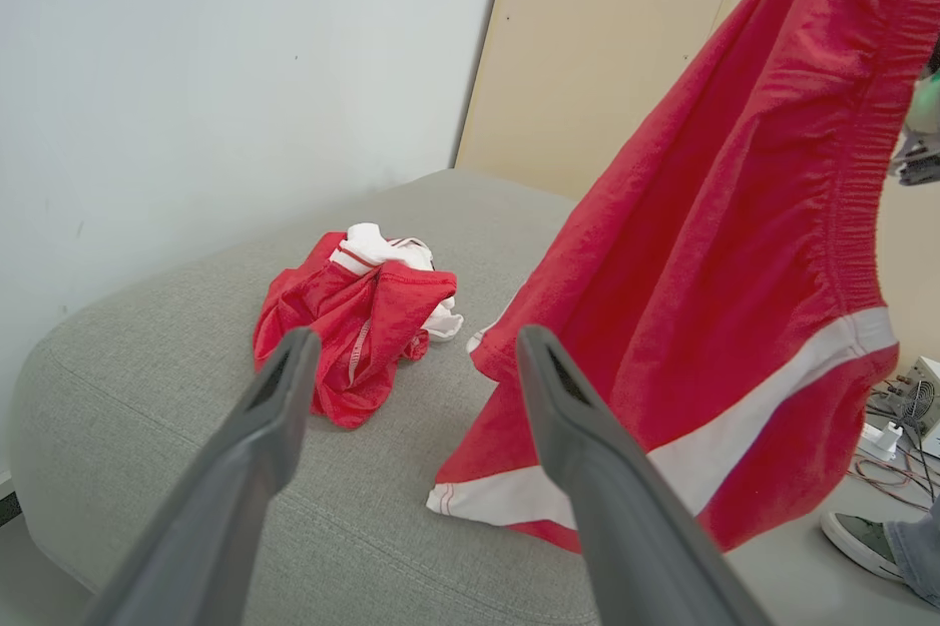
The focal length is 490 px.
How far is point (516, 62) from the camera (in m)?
1.331
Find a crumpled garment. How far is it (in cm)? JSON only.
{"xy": [354, 321], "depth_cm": 39.4}
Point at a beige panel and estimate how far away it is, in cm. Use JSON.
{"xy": [615, 50], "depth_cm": 124.3}
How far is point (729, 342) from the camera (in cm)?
22.2
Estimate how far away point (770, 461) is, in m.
0.222
